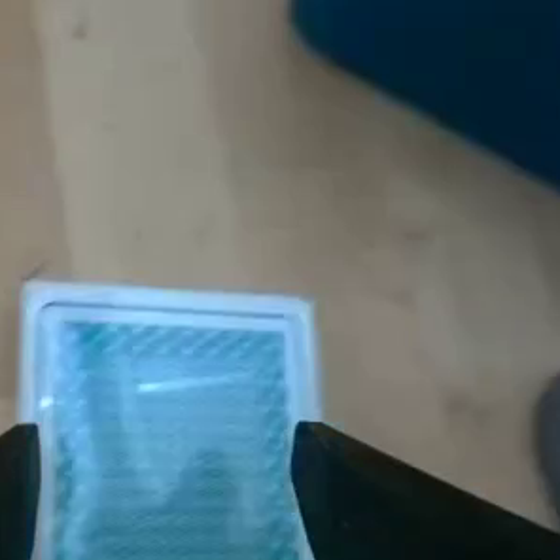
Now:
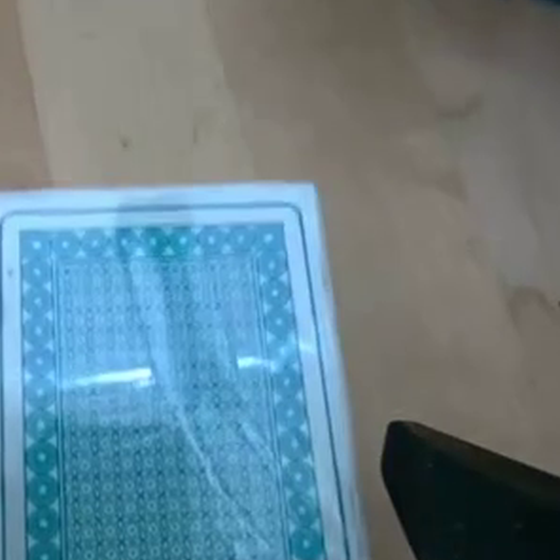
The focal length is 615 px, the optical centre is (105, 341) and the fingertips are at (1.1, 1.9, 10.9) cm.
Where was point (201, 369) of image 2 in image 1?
[210, 459]
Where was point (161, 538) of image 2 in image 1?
out of view
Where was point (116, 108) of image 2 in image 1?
[132, 205]
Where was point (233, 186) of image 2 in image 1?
[242, 295]
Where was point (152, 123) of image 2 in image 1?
[163, 223]
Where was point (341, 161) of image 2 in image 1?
[320, 273]
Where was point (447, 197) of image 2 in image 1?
[401, 311]
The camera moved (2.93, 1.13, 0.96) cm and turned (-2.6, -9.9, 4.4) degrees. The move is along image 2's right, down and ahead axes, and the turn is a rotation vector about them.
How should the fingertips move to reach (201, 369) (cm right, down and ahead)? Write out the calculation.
Match in image 1: (210, 459)
Lens distortion: small
Corrected for the turn = (210, 459) rotated by (2.6, 9.9, -4.4) degrees = (331, 422)
Shift in x = 331 − 201 = 130 px
Pixels from centre = 331 − 105 = 226 px
Depth = (focal length × move right − pixels from centre × move ahead) / shift = (615 × 2.93 − 226 × 0.96) / 130 = (1801.95 − 216.96) / 130 = 1584.99 / 130 = 12.2 cm
Right of the camera = (x − centre x) × depth / focal length = (201 − 105) × 12.2 / 615 = 1.9 cm
Down from the camera = (y − centre y) × depth / focal length = (369 − 341) × 12.2 / 615 = 0.6 cm
From the fingertips = (right, down, depth) − fingertips = (1.9, 0.6, 12.2) − (1.1, 1.9, 10.9) = (0.8, -1.3, 1.3) cm
Between the fingers? no
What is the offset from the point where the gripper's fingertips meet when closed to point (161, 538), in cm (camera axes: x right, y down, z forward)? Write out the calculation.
Match in image 1: out of view, so can't triangulate
Depth by eye ≈ 11.9 cm
Right of the camera = (x − centre x) × depth / focal length = (161 − 105) × 11.9 / 615 = 1.1 cm
Down from the camera = (y − centre y) × depth / focal length = (538 − 341) × 11.9 / 615 = 3.8 cm
From the fingertips = (right, down, depth) − fingertips = (1.1, 3.8, 11.9) − (1.1, 1.9, 10.9) = (0.0, 1.9, 1.0) cm
Between the fingers? no
